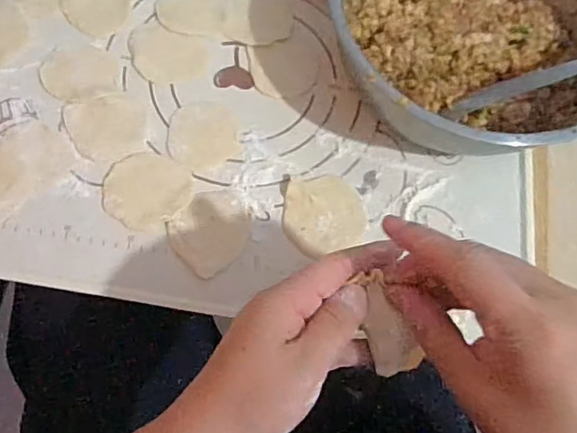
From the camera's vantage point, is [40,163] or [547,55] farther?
[547,55]

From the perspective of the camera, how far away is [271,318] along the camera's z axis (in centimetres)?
26.2

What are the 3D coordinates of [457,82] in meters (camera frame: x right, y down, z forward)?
(0.133, -0.108, 0.465)

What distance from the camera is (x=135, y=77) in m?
0.44

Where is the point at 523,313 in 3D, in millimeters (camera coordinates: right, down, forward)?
(93, 39, 233)

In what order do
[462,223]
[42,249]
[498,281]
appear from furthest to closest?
[462,223]
[42,249]
[498,281]

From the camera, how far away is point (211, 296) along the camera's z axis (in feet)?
1.30

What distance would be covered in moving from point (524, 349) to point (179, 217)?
0.25 metres

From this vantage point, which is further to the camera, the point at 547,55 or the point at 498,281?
the point at 547,55

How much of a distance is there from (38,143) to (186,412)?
0.863ft

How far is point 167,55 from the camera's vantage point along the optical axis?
17.82 inches

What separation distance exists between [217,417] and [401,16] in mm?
361

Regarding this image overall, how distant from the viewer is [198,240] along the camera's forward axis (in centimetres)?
40.3

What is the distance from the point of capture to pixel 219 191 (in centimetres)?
41.7

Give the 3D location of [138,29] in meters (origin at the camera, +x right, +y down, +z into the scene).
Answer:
(-0.129, -0.161, 0.457)

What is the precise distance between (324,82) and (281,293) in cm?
25.0

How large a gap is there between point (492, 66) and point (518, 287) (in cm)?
27.8

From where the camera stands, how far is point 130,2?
46.5 centimetres

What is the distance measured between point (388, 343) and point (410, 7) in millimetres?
302

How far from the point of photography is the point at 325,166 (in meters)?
0.44

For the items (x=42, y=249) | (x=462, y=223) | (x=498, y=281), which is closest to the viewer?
(x=498, y=281)

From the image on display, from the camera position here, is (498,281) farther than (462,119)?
No

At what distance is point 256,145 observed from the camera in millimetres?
438
